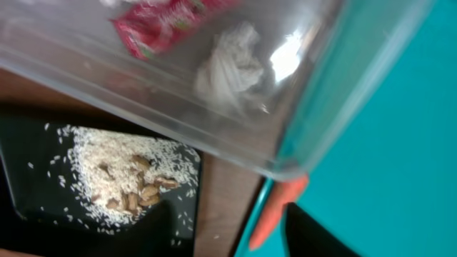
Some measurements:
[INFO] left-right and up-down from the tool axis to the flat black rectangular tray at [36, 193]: 9.9 in left, 5.3 in down
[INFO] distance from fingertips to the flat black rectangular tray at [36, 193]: 12.9 in
